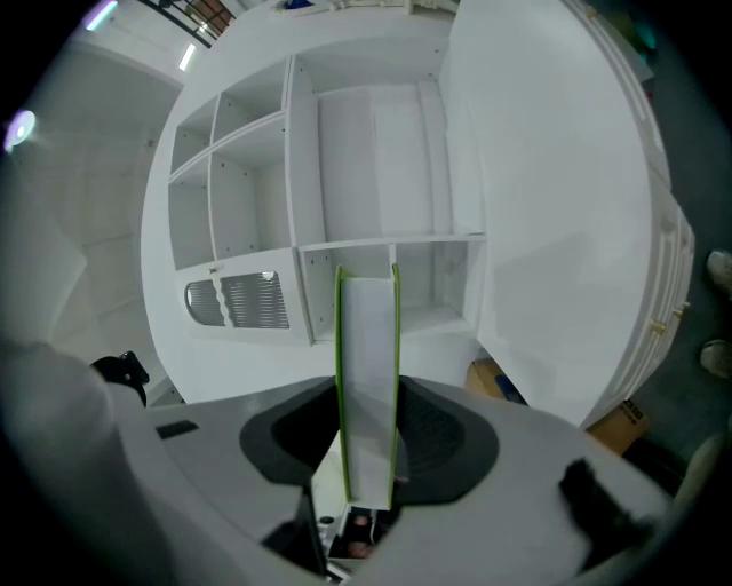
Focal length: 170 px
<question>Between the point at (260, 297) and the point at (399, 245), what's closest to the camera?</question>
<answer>the point at (260, 297)</answer>
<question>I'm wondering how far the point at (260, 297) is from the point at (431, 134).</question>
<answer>approx. 844 mm</answer>
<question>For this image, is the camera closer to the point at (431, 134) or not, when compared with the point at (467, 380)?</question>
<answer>yes</answer>
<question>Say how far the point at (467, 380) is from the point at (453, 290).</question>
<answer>approx. 438 mm</answer>
